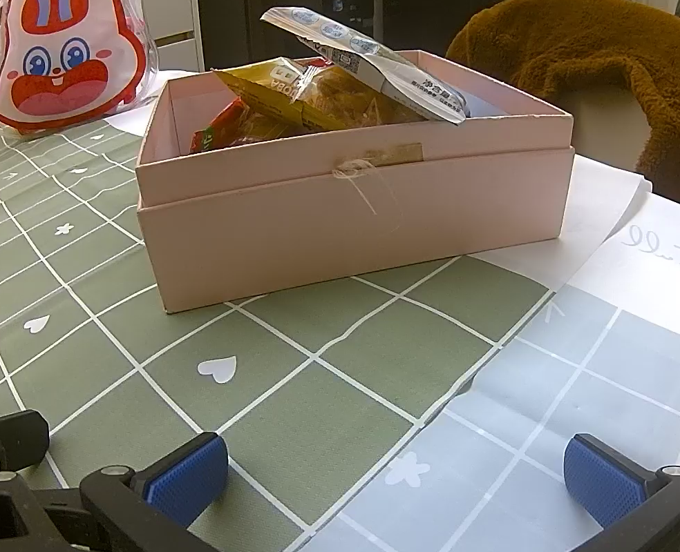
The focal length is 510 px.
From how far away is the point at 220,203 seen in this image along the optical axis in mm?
212

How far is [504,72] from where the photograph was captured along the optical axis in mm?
689

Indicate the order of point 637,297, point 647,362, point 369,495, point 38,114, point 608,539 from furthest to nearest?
1. point 38,114
2. point 637,297
3. point 647,362
4. point 369,495
5. point 608,539

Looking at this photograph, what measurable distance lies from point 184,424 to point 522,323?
0.510 ft

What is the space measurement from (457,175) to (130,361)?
0.17 metres

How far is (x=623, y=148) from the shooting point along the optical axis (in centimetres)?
55.7

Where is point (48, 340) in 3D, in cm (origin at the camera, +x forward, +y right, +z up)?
(23.3, -15.0, -3.0)

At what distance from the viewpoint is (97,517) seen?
7.4 cm

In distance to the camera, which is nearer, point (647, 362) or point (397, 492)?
point (397, 492)

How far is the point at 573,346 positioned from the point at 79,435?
8.54 inches

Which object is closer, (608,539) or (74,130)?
(608,539)

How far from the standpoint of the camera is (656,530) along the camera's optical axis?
60mm

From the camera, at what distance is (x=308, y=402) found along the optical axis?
0.647 ft

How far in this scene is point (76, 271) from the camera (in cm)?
28.4

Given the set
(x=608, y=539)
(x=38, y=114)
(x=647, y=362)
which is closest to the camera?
(x=608, y=539)

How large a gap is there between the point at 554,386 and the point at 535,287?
69mm

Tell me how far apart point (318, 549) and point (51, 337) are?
0.18 meters

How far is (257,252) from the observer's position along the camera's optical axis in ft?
0.77

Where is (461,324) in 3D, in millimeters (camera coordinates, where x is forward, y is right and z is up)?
(231, 55, -22)

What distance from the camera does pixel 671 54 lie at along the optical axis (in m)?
0.52

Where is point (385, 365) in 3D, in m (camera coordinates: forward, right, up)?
(0.211, 0.019, -0.037)

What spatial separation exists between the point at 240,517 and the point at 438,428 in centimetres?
7.9
